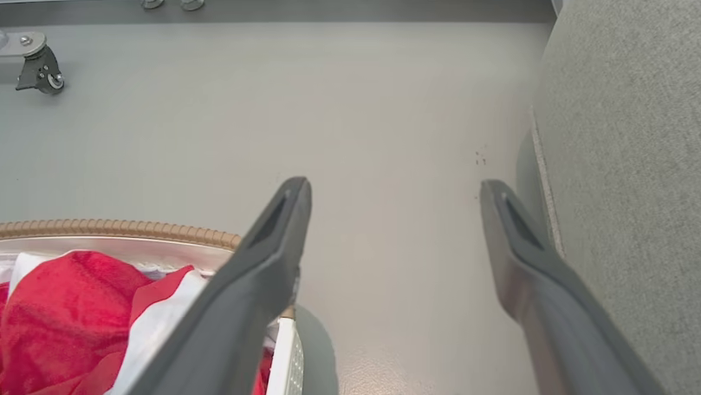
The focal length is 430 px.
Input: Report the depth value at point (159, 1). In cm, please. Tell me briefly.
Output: The distance between the lens and point (159, 1) is 70.3 cm.
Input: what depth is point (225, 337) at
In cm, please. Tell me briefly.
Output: Seen from the camera, point (225, 337) lies at a depth of 7.1 cm.
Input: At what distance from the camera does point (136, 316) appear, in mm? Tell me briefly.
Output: Point (136, 316) has a depth from the camera of 296 mm.
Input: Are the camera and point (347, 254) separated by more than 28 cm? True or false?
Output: True
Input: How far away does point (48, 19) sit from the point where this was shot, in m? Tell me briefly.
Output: Point (48, 19) has a depth from the camera of 0.722 m.
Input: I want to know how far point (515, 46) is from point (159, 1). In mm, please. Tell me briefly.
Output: Straight-line distance, point (515, 46) to point (159, 1): 583 mm.
